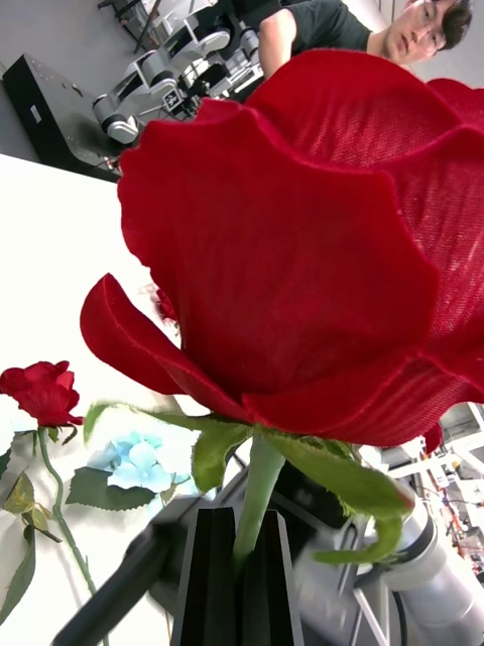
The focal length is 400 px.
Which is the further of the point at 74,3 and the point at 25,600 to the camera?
the point at 74,3

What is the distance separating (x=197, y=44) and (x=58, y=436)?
206.7 centimetres

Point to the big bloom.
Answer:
[301, 253]

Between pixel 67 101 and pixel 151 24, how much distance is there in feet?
11.728

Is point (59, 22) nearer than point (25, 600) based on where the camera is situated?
No

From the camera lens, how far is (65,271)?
1.831 feet

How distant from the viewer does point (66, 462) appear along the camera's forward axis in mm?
420

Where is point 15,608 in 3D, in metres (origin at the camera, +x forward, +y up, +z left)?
(0.318, -0.232, 0.182)

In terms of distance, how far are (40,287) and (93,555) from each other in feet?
1.050

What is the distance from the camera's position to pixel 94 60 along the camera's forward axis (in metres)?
3.186

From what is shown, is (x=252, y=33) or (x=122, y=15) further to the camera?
(x=122, y=15)

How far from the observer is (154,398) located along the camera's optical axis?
0.601 metres

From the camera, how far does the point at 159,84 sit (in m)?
2.013

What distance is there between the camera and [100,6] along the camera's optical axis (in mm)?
4008

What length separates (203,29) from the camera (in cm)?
187.8

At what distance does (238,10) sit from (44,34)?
5.221ft

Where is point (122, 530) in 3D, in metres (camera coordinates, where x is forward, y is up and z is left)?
(0.440, -0.233, 0.132)

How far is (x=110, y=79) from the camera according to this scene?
330.0 cm
